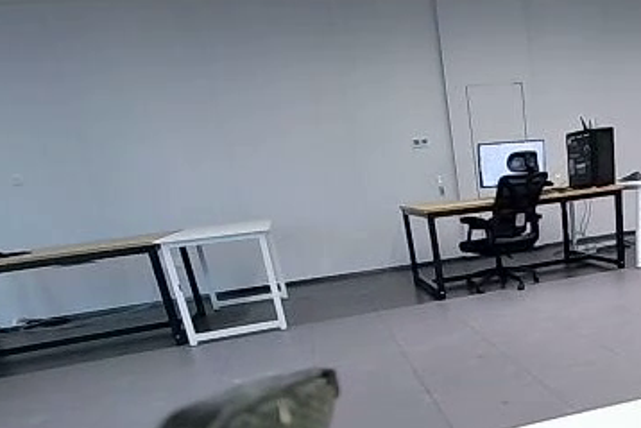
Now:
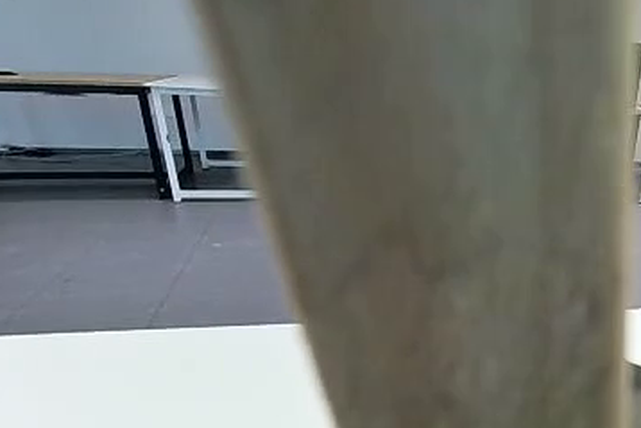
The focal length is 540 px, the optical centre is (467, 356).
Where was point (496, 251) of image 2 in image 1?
moved
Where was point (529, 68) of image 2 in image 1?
moved
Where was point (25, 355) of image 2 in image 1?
out of view
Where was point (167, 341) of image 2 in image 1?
out of view
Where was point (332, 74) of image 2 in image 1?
moved
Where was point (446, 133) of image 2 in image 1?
moved
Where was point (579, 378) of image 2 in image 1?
moved
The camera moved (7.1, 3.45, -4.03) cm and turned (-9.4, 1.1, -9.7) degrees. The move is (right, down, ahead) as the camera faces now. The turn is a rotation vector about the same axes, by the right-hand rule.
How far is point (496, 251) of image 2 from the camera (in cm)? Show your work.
Same point in image 1: it moved, so can't triangulate
Estimated depth ≈ 4.9 cm
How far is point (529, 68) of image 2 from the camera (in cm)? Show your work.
Same point in image 1: it moved, so can't triangulate
Estimated depth ≈ 4.4 cm
